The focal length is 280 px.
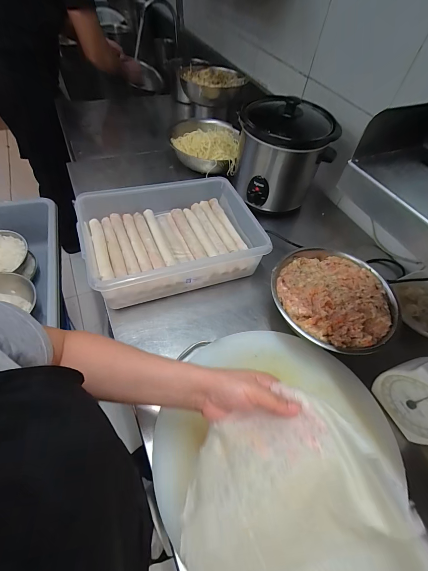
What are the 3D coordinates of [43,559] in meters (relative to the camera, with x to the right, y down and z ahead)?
(-0.100, 0.160, 0.163)

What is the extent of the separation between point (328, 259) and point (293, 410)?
1.252ft

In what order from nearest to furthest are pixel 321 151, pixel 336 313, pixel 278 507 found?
1. pixel 278 507
2. pixel 336 313
3. pixel 321 151

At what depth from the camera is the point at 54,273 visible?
98.3 cm

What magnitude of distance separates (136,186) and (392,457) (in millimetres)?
687

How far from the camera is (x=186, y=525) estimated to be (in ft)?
0.88

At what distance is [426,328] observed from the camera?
54.9 centimetres

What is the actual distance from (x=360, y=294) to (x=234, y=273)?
0.821 ft

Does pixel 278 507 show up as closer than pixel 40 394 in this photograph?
No

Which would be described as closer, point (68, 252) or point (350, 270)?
point (350, 270)

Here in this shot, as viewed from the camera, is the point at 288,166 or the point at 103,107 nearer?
the point at 288,166

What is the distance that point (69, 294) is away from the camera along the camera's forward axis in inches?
59.36

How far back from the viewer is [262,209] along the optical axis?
755mm

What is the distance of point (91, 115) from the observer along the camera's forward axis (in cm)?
105.5

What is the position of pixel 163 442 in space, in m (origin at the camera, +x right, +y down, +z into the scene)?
(-0.078, 0.243, 0.433)

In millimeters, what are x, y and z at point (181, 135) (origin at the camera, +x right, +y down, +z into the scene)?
(-96, -450, 837)

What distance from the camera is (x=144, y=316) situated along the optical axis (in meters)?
0.55

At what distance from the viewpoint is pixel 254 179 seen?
70.0 centimetres

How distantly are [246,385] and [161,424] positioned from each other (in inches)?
8.67

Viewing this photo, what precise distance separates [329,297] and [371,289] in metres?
0.10

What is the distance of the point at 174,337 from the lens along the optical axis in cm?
53.7

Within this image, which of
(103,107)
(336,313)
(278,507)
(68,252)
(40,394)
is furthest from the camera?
(68,252)

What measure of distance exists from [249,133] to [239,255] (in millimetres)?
295
